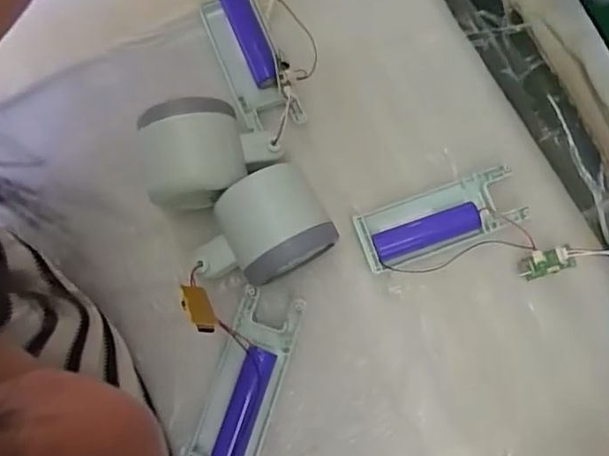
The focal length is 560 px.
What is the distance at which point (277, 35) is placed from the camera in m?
0.377

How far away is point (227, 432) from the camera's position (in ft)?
1.027

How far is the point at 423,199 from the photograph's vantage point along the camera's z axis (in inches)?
13.78

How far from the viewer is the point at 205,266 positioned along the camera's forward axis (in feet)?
1.056

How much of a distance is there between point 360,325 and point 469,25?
21.5cm

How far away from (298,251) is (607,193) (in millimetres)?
205

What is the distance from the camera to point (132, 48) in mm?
372

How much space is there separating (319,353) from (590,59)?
0.864ft

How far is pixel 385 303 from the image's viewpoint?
13.31 inches

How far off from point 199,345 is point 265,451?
7.2 cm

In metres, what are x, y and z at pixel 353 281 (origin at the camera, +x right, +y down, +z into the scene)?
(0.030, 0.033, 0.338)

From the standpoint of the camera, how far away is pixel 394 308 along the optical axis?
337 millimetres

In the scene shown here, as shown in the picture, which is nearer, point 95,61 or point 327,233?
point 327,233

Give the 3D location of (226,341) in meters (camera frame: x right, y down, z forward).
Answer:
(-0.047, 0.069, 0.343)

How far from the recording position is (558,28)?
36.7 centimetres

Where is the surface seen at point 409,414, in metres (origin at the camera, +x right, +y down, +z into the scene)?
(0.062, 0.109, 0.328)

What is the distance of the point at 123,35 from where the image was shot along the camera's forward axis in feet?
1.220

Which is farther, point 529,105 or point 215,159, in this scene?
point 529,105

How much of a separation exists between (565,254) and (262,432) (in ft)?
0.665

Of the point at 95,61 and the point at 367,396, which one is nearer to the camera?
the point at 367,396

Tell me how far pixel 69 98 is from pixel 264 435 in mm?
244
